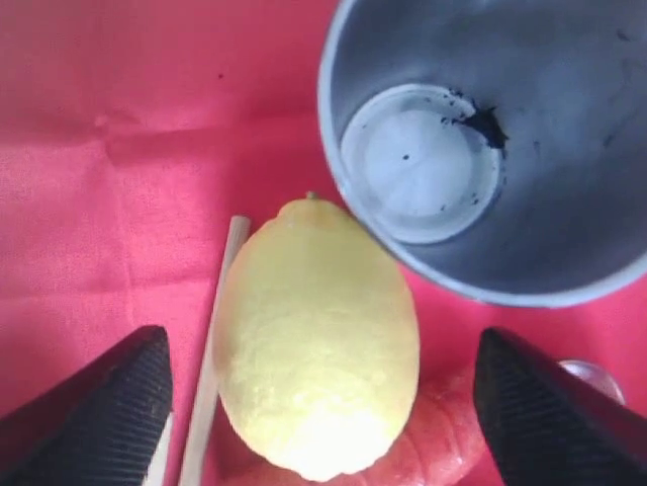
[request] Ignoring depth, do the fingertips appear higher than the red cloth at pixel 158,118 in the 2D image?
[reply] No.
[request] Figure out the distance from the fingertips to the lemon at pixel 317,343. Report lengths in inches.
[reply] About 0.4 in.
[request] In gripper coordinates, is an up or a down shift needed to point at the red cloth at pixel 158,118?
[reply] Up.
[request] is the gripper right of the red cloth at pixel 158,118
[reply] Yes.
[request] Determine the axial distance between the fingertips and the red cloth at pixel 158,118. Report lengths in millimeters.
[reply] About 66 mm.
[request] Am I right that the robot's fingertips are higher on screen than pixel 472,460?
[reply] Yes.
